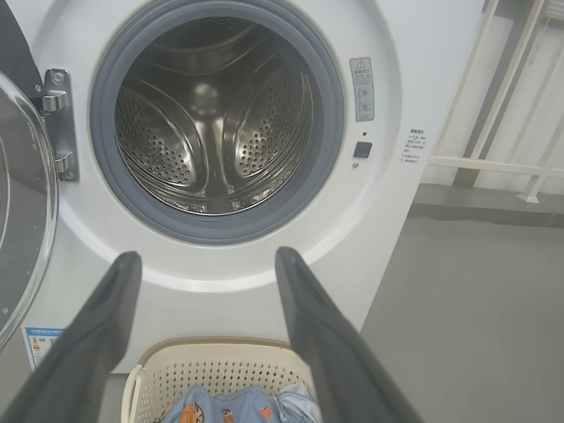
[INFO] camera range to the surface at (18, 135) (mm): 256
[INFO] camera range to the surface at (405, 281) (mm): 1143
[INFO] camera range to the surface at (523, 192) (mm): 1866
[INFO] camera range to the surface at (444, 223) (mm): 1635
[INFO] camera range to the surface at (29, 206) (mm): 284
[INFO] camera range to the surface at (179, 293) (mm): 542
